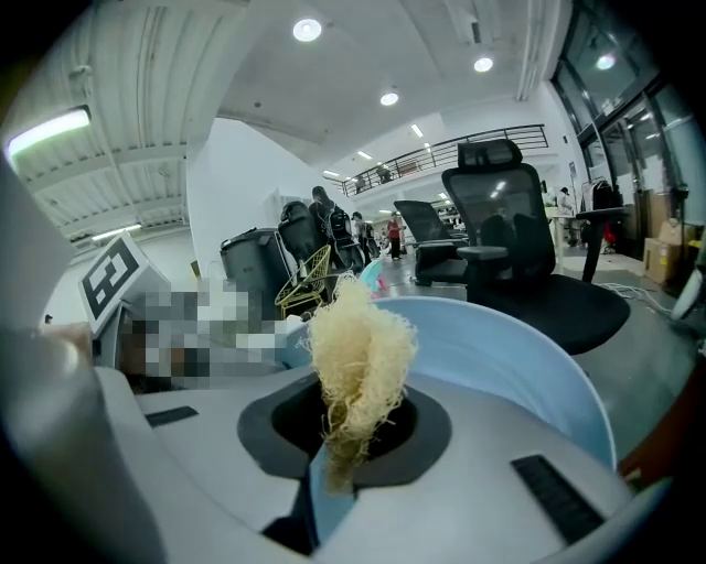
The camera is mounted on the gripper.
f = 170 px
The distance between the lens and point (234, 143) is 195 centimetres.
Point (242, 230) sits 217 centimetres from the camera.
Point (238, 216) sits 211 centimetres from the camera.
